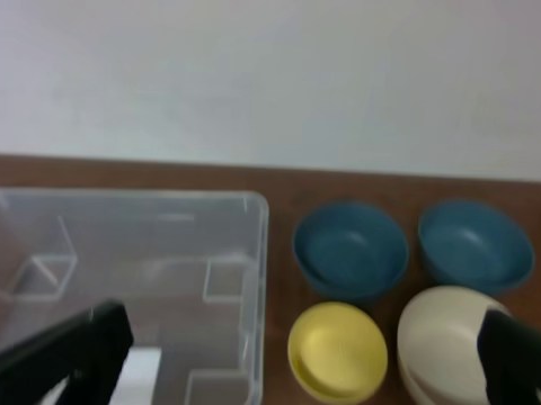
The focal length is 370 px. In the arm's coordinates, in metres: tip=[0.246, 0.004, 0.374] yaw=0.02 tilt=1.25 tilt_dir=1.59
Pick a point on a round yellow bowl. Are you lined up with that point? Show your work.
Round yellow bowl: at (336, 344)
Where the gripper would land, going straight down: below the picture
Gap right in the picture ~ 0.051 m
Gap up in the picture ~ 0.182 m
Picture right, in the arm's axes = (cos(yaw), sin(yaw)) = (cos(0.02), sin(0.02)) = (1.000, 0.020)
Picture up, in the arm's axes = (-sin(yaw), cos(yaw)) = (-0.020, 1.000)
Move = gap right * picture right + gap up * picture up = 0.051 * (1.000, 0.020) + 0.182 * (-0.020, 1.000) = (0.047, 0.183) m
New position = tip + move = (0.246, 0.004) + (0.047, 0.183) = (0.293, 0.187) m
Length of the move = sqrt(0.047**2 + 0.183**2) = 0.189 m
Lined up (within 0.02 m)? 0.189 >= 0.02, so no
